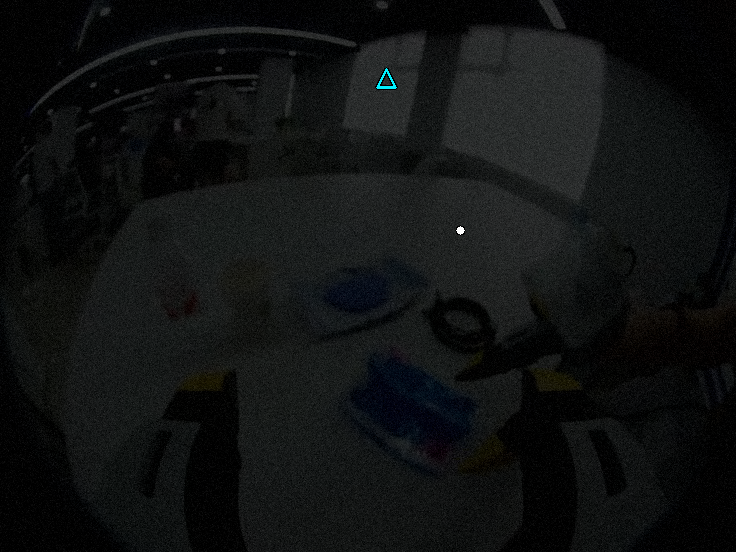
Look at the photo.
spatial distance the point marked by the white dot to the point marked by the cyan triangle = 3.601 m
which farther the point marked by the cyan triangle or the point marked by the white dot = the point marked by the cyan triangle
